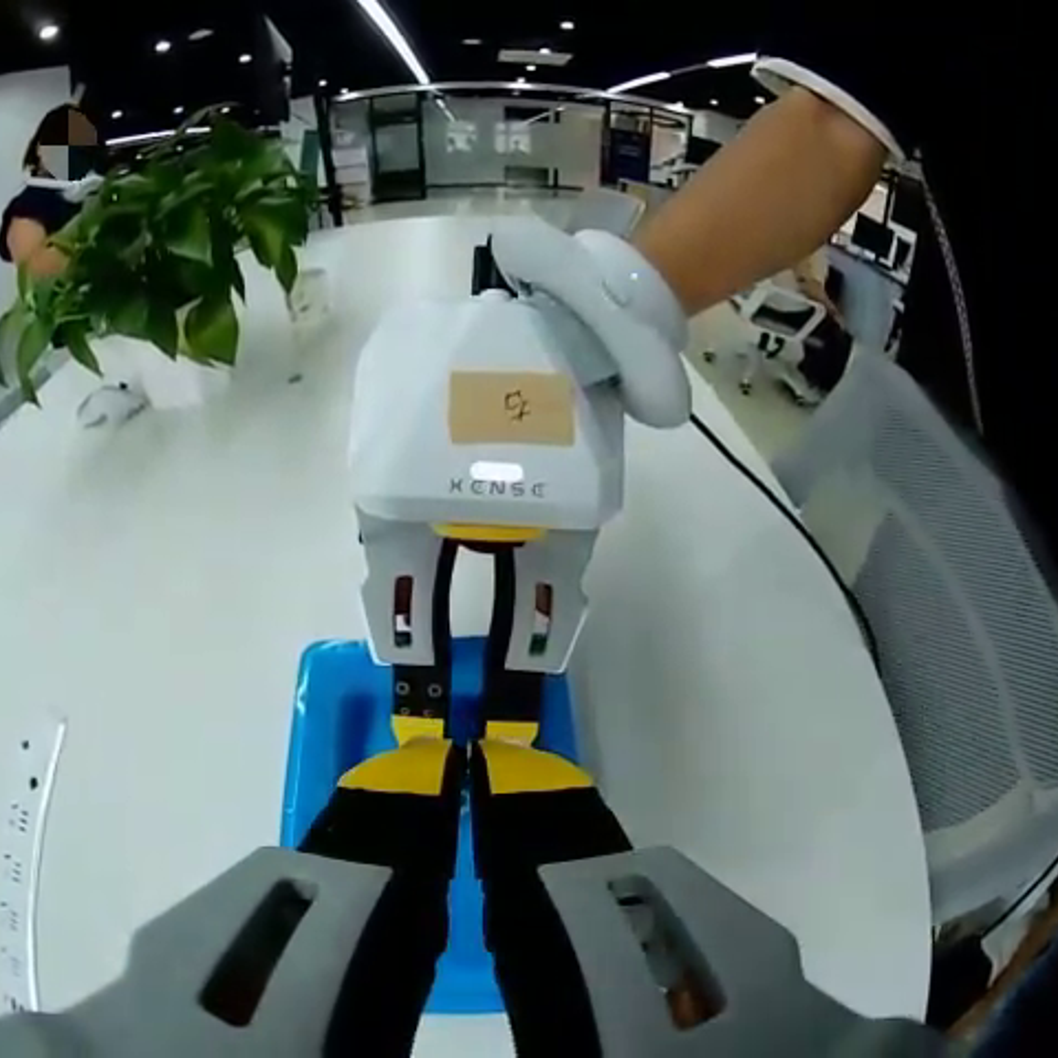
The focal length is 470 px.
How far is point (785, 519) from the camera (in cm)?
32.7
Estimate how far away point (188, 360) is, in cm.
43.7
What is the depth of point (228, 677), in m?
0.25
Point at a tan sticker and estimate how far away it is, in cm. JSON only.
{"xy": [492, 406], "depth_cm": 9.2}
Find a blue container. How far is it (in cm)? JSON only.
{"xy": [342, 728], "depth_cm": 22.6}
